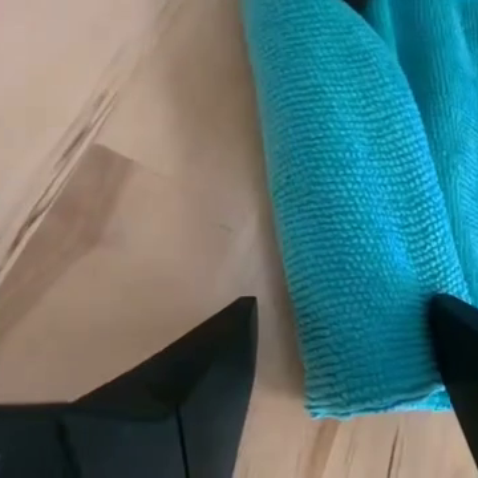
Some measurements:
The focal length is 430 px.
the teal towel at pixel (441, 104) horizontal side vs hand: Right
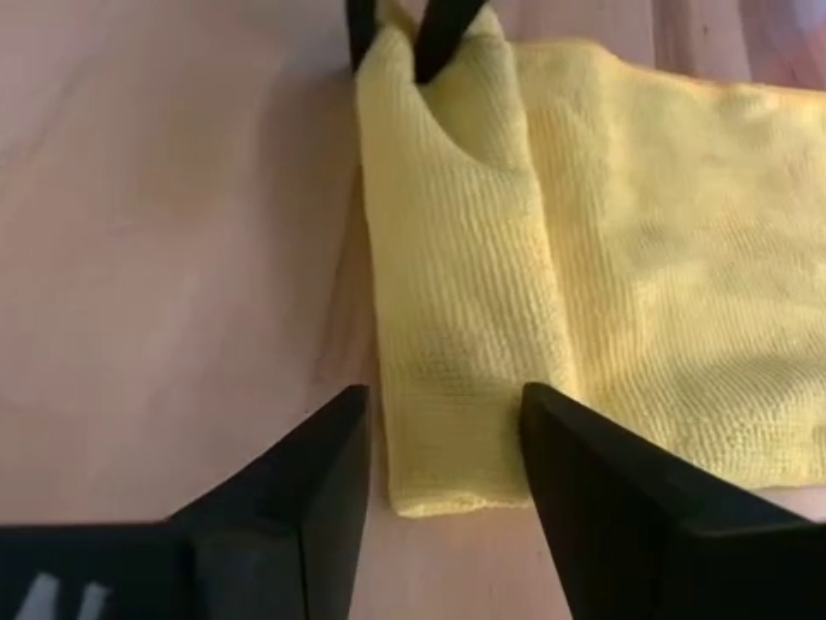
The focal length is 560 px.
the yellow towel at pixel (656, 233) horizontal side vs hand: Right
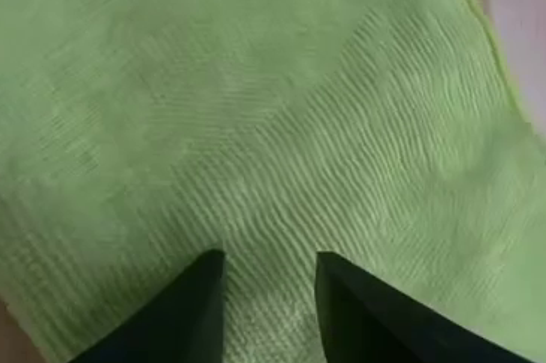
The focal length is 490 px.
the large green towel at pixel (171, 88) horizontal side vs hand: Left
